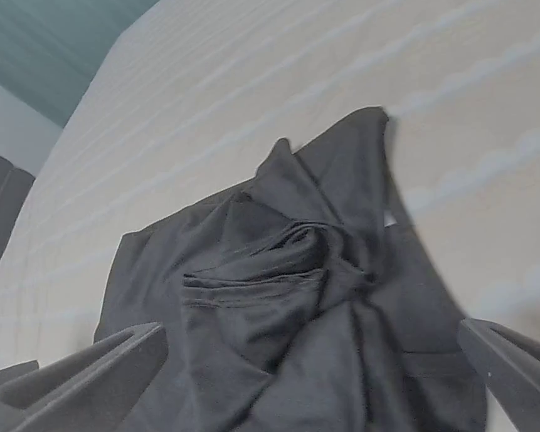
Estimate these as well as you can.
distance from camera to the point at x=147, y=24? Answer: 107.5 cm
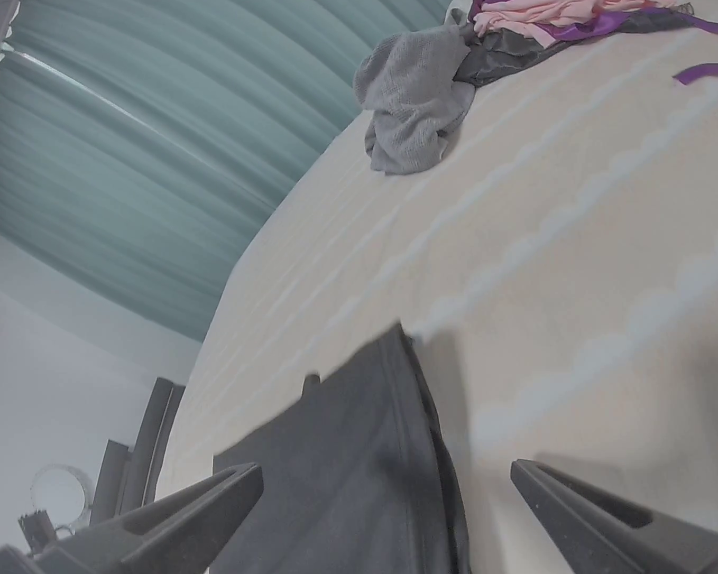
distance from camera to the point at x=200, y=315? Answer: 221.0 cm
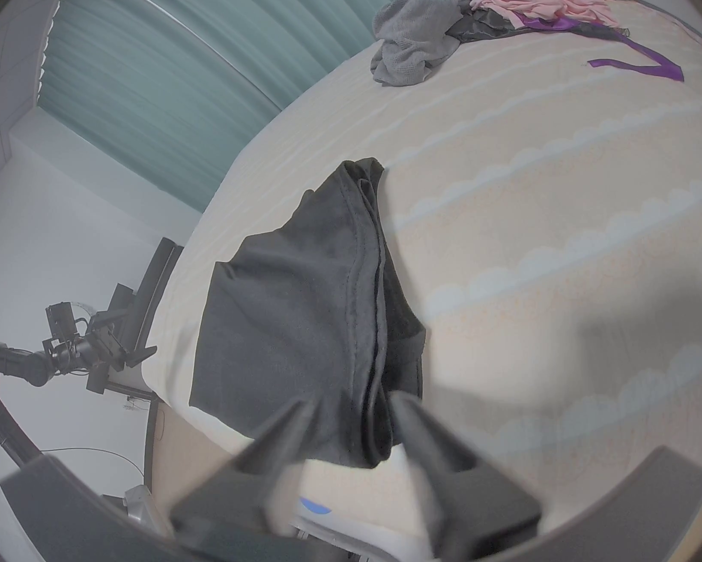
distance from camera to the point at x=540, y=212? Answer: 10.3 cm
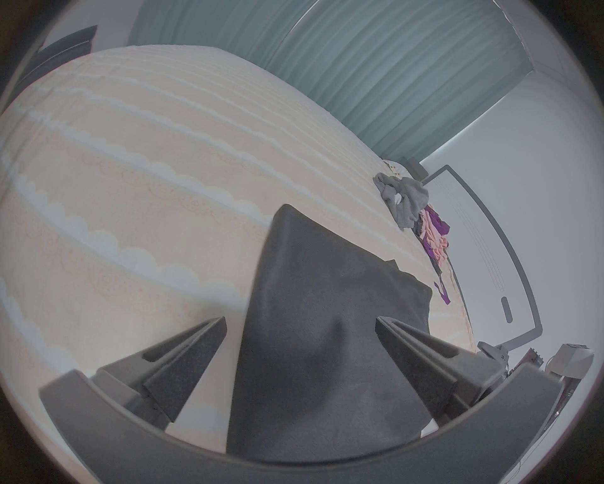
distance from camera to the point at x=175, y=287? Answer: 8.1 cm
